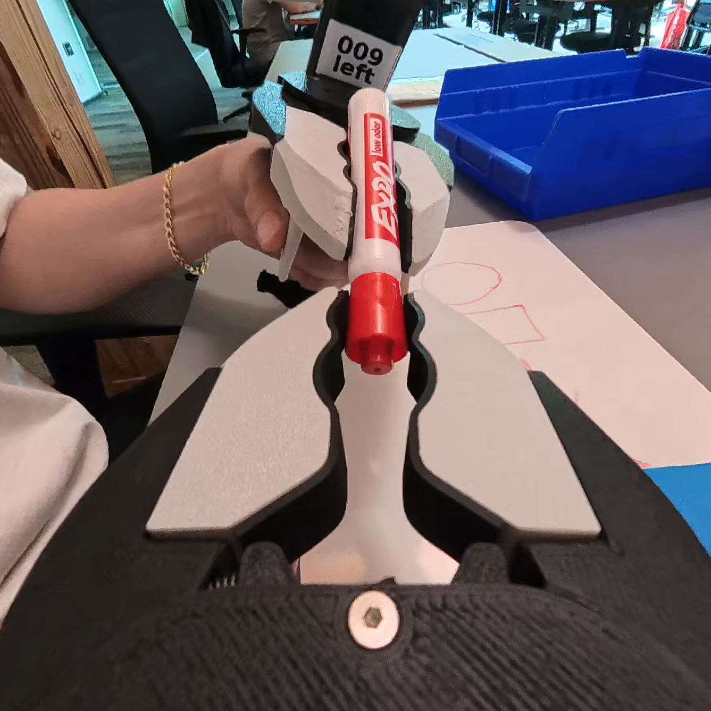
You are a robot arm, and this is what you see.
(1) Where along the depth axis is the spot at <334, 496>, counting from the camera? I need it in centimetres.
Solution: 7.8 centimetres
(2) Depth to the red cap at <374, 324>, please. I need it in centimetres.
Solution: 11.7 centimetres
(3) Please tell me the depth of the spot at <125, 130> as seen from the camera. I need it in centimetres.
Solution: 351.5 centimetres
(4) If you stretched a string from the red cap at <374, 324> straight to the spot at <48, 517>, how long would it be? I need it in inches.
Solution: 10.4 inches
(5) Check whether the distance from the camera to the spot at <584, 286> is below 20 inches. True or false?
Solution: True
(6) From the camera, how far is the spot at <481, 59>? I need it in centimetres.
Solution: 103.4 centimetres
